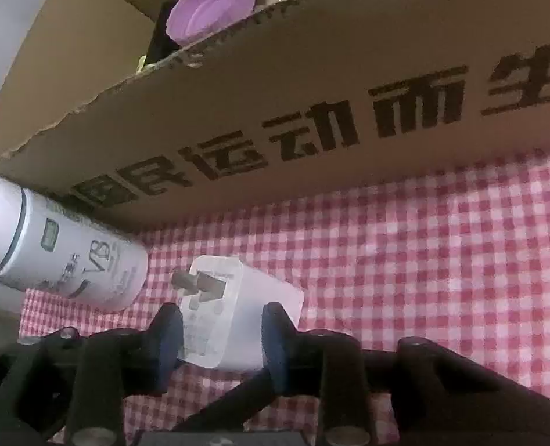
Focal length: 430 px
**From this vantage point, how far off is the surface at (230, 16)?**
0.273 m

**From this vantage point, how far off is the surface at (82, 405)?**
0.061 m

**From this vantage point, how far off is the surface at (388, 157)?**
0.165 m

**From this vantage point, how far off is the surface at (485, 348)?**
0.141 m

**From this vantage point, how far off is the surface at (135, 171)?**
0.186 m

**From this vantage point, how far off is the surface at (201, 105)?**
0.137 m

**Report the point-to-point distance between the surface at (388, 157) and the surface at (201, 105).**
0.075 m

